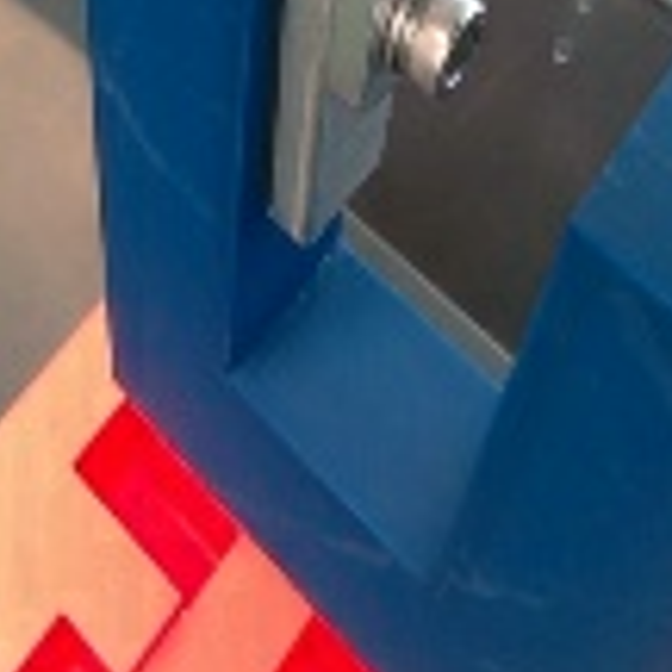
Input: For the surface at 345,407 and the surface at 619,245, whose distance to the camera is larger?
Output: The surface at 345,407
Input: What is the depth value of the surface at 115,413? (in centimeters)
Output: About 39.9 centimeters
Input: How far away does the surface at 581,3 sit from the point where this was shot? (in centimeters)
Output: About 41.4 centimeters
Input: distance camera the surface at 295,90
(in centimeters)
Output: About 12.2 centimeters
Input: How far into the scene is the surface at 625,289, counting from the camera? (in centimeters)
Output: About 9.8 centimeters
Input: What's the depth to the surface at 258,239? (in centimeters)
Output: About 14.5 centimeters
